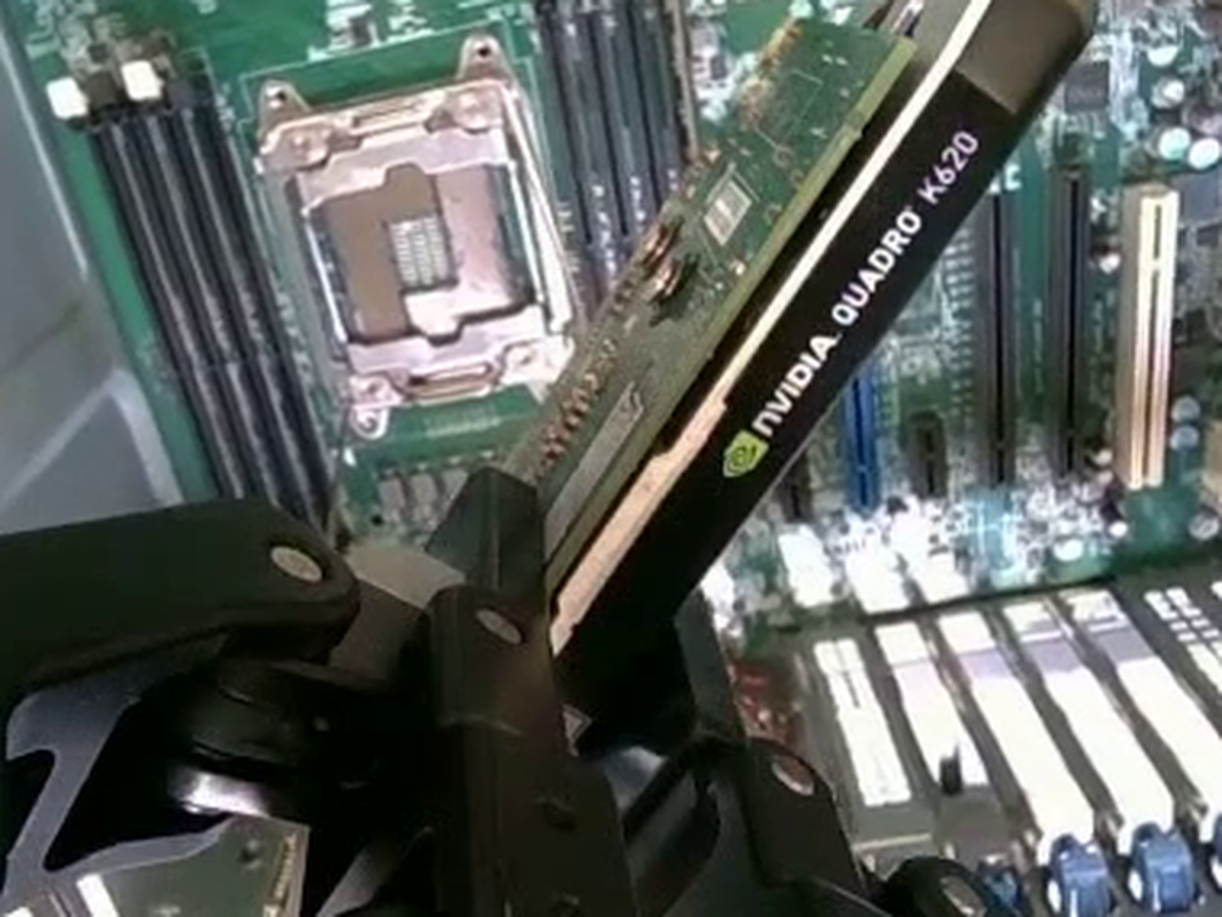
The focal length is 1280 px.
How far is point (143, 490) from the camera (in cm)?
38.2
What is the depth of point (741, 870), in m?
0.107
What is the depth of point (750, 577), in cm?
40.6
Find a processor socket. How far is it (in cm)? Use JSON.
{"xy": [410, 194], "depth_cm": 34.5}
